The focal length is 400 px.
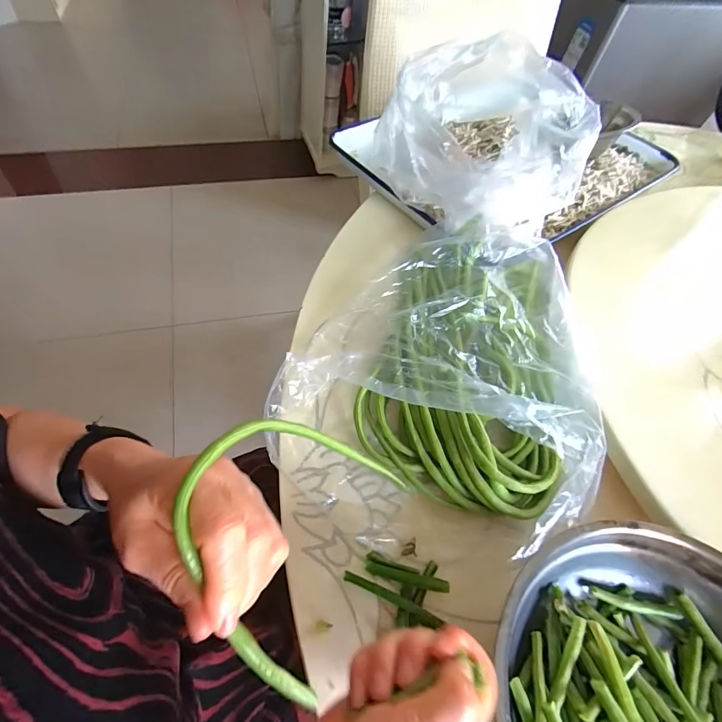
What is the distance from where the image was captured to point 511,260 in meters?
0.46

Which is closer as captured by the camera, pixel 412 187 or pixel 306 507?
pixel 306 507

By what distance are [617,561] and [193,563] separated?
31.1 centimetres

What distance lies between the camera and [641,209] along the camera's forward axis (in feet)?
1.89

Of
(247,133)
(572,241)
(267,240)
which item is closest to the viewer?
(572,241)

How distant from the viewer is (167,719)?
24.2 cm

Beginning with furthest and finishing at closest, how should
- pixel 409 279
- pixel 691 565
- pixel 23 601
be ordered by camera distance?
pixel 409 279 → pixel 691 565 → pixel 23 601

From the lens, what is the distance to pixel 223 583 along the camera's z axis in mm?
168

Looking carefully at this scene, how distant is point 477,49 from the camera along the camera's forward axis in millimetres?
475

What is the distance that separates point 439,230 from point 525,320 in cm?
16.6

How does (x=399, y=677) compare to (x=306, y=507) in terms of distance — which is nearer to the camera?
(x=399, y=677)

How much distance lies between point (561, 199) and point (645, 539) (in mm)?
342

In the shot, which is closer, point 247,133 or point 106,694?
point 106,694

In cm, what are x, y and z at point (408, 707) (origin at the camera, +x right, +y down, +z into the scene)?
(2.3, 17.4, 19.9)

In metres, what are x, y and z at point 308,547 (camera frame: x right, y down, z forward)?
(-0.044, 0.150, 0.317)

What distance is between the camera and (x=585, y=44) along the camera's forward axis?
1082mm

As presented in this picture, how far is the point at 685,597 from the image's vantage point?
309 mm

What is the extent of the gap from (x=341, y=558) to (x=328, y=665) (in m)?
0.07

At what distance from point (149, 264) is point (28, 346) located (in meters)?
0.53

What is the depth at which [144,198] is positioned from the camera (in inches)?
60.00

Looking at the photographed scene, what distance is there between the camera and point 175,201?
154.0cm

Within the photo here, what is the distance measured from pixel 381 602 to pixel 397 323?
247 mm

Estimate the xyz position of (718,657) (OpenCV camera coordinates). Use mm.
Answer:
(248, 207, 295)
